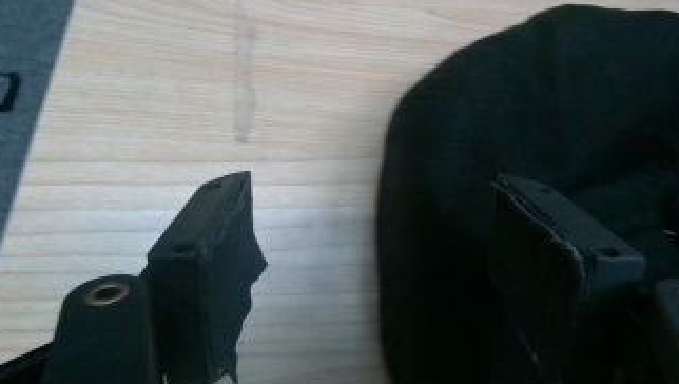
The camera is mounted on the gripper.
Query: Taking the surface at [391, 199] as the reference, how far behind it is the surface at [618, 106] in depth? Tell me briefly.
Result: Close to 29 mm.
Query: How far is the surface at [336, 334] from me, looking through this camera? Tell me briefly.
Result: Roughly 154 mm.
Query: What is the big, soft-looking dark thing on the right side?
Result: It looks like a bunched-up piece of black fabric, possibly a garment or a bag.
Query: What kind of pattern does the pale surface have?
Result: Light wood grain
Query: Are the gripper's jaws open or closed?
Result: Open
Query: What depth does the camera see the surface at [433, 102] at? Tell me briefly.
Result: 168 mm from the camera.
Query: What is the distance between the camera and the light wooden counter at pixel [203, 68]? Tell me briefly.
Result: Maybe 206 mm.
